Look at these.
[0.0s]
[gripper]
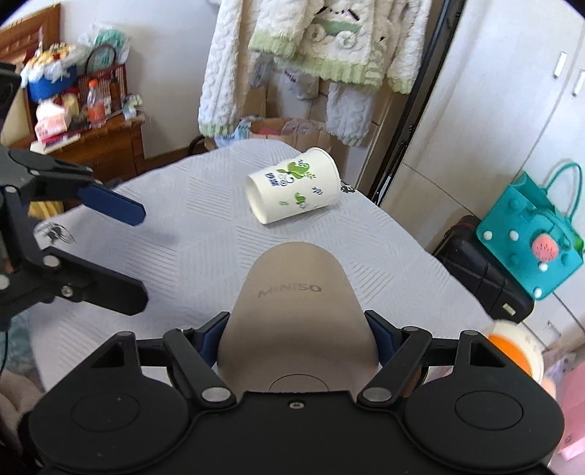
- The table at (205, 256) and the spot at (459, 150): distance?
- 0.796 m
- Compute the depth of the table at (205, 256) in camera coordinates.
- 0.245 m
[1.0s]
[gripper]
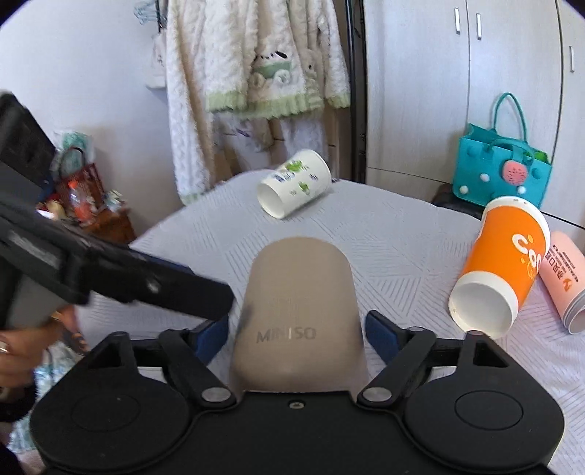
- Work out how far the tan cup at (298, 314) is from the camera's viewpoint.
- 0.108 m
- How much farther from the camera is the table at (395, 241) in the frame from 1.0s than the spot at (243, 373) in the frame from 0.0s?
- 0.196 m
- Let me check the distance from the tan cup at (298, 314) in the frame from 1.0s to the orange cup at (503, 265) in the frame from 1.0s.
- 0.164 m
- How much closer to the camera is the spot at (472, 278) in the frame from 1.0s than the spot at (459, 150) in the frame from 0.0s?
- 0.508 m
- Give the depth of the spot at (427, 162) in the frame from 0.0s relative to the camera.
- 0.776 m
